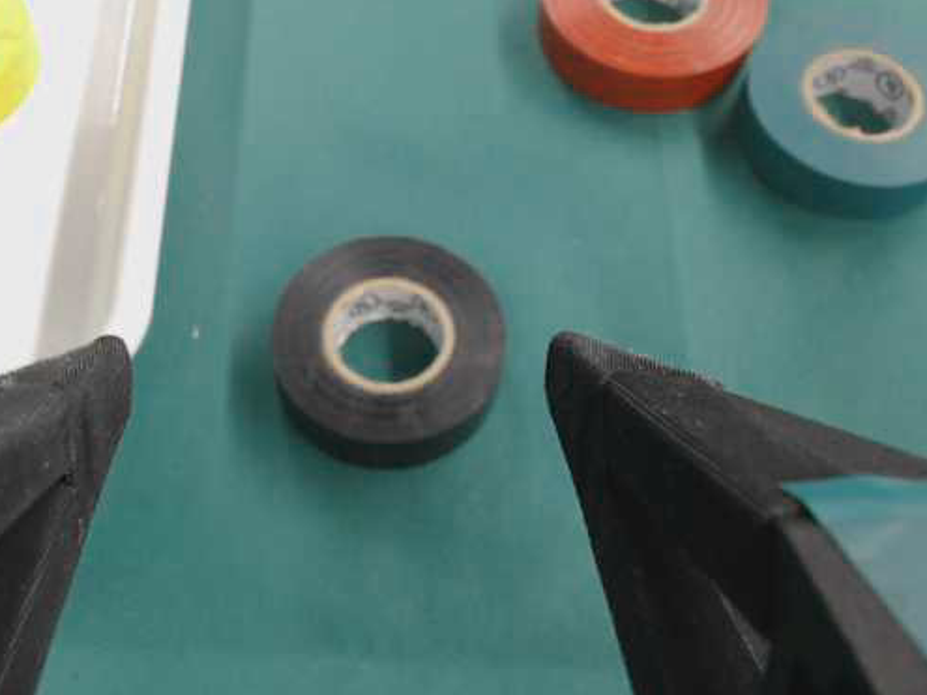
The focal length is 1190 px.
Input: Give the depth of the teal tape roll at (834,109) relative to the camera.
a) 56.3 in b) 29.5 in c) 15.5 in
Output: c)
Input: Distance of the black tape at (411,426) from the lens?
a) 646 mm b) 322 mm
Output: b)
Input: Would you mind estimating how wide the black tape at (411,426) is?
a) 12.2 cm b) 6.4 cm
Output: b)
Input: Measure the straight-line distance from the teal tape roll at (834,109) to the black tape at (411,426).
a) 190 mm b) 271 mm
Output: a)
